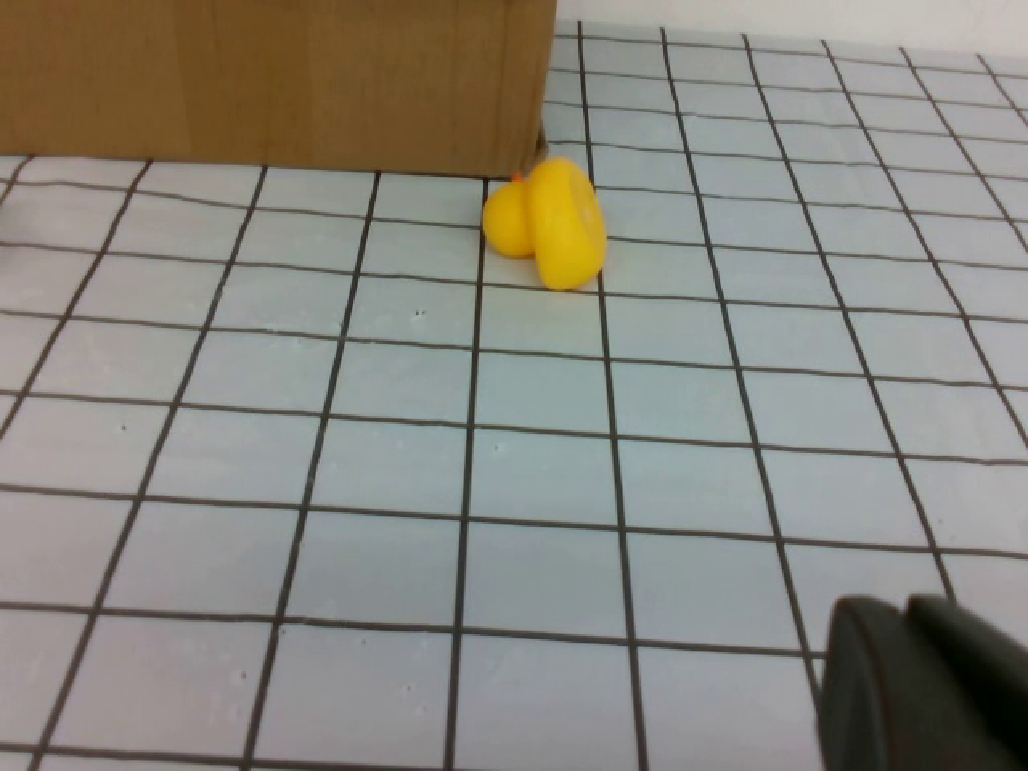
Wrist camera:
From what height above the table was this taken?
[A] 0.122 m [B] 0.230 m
B

